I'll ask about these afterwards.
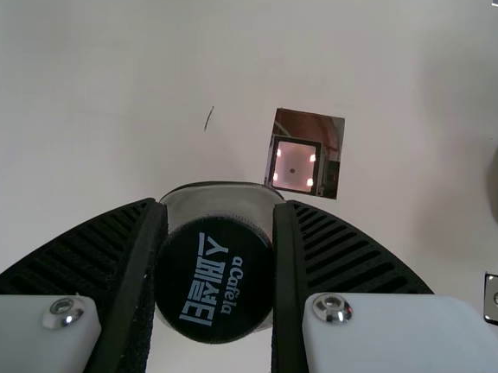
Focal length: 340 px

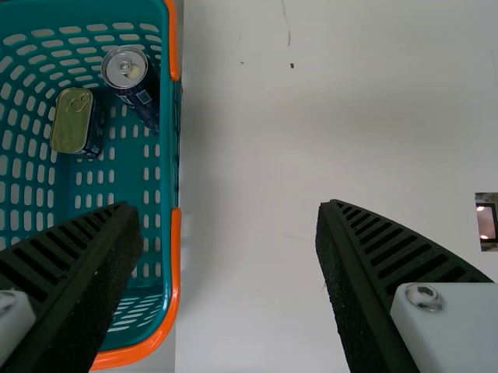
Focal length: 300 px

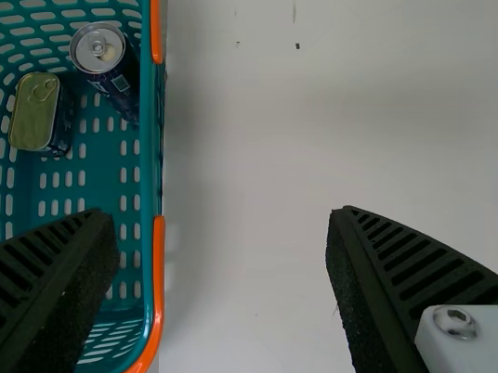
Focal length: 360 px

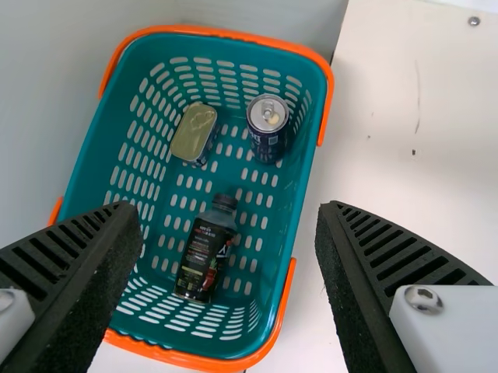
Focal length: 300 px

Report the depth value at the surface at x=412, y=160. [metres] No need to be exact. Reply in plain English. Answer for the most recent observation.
The surface at x=412, y=160 sits about 0.38 metres away.
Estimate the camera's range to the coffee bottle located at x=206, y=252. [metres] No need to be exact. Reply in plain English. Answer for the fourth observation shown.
Maybe 0.44 metres.
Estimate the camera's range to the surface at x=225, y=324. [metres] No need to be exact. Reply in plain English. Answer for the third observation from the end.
About 0.30 metres from the camera.
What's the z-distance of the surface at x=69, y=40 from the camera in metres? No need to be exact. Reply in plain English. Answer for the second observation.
It's about 0.39 metres away.
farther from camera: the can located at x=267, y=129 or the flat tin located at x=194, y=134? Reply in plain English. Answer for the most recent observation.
I'd go with the flat tin.
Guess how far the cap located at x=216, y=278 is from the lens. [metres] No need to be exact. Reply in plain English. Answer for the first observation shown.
0.11 metres from the camera.
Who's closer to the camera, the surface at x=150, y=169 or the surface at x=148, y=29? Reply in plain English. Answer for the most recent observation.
The surface at x=148, y=29 is closest.
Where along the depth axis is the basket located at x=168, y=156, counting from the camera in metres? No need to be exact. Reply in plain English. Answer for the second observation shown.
0.27 metres.
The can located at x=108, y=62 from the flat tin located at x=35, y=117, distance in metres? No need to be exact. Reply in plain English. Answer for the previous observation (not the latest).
Around 0.17 metres, point to point.
